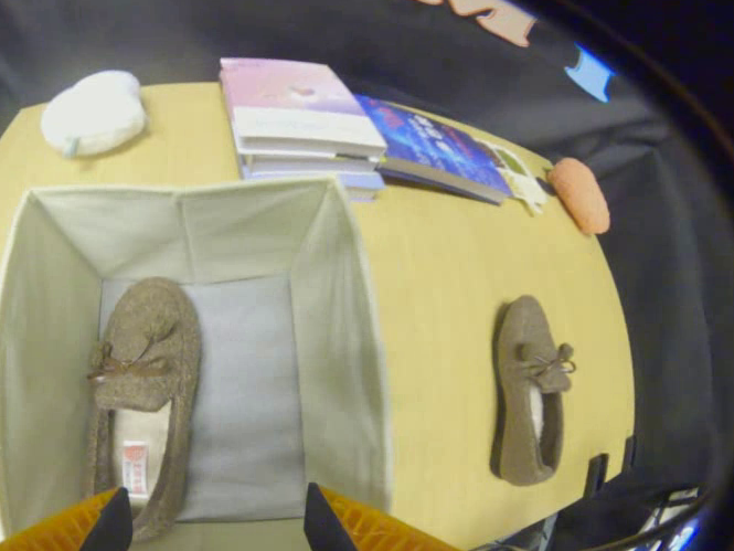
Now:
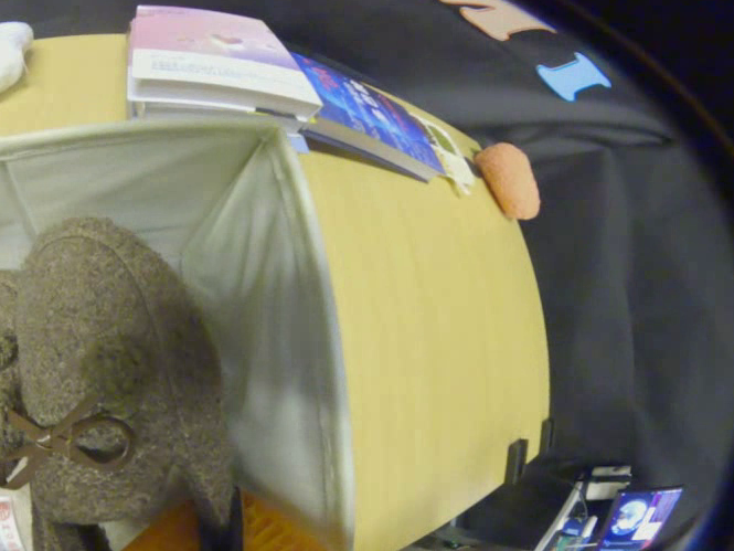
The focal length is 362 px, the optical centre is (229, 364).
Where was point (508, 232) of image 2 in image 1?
[586, 247]
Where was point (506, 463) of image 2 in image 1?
[585, 477]
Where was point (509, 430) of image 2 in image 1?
[590, 444]
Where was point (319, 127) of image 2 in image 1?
[390, 164]
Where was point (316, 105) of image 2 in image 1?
[382, 147]
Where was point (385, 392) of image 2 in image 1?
[465, 393]
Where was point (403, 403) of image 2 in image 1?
[482, 404]
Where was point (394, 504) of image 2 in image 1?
[471, 501]
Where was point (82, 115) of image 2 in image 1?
[201, 164]
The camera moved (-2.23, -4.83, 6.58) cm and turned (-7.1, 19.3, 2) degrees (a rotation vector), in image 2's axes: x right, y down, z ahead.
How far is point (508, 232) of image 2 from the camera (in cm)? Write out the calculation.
In image 1: (586, 247)
Lens distortion: too large to triangulate
Estimated depth ≈ 52.5 cm
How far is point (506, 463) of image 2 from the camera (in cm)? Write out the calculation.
In image 1: (585, 477)
Lens distortion: too large to triangulate
Estimated depth ≈ 43.9 cm
